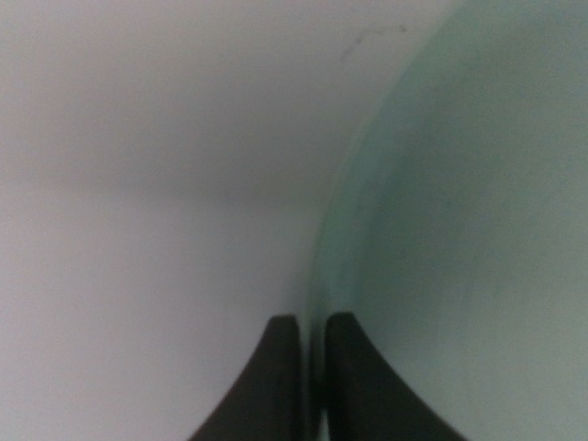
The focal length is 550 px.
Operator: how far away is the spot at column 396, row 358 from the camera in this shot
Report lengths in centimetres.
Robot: roughly 12.7 cm
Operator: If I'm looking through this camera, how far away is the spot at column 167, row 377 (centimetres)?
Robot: roughly 12.2 cm
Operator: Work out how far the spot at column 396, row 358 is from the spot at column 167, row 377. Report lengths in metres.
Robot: roughly 0.051 m
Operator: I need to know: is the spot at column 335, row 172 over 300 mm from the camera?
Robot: no
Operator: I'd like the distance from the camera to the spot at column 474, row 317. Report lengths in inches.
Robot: roughly 5.4 in
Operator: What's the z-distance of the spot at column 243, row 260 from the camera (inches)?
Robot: roughly 4.9 in
